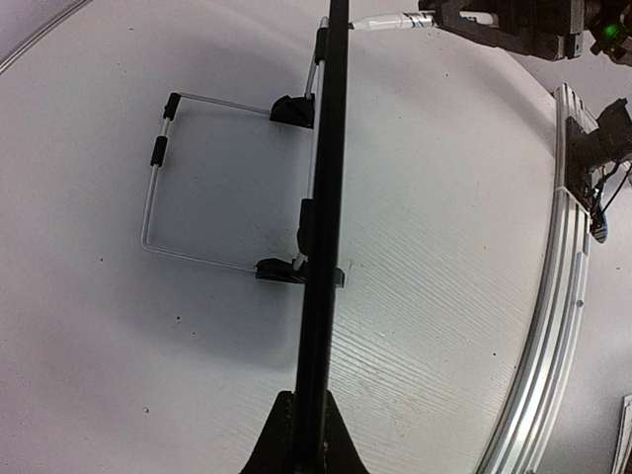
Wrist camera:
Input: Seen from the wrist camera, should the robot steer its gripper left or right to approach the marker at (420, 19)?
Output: right
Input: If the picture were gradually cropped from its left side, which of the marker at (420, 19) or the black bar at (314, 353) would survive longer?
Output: the marker
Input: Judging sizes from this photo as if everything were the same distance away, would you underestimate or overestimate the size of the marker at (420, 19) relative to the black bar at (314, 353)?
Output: underestimate
